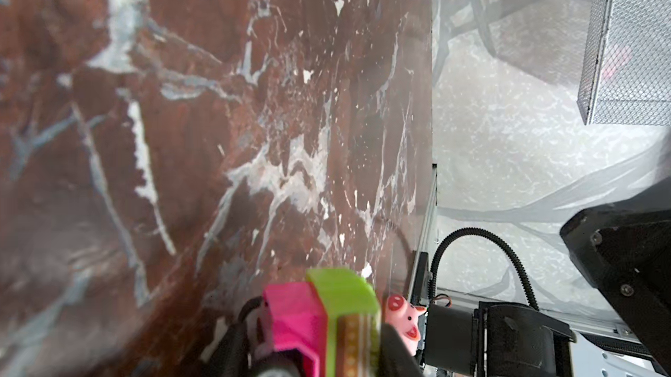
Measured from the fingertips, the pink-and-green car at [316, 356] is 0.7 inches away.
